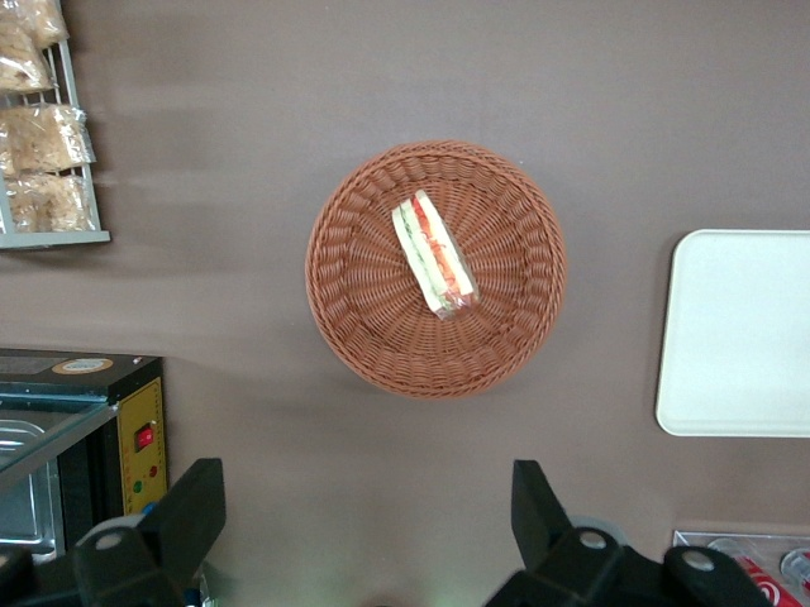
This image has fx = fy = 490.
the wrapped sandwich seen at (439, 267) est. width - 52 mm.
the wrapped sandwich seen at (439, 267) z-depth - 496 mm.
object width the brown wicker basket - 289 mm.
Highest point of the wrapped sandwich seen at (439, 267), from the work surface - 129 mm.
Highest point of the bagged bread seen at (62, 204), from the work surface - 51 mm.
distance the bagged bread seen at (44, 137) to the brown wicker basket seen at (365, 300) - 398 mm.
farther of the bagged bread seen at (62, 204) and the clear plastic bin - The clear plastic bin.
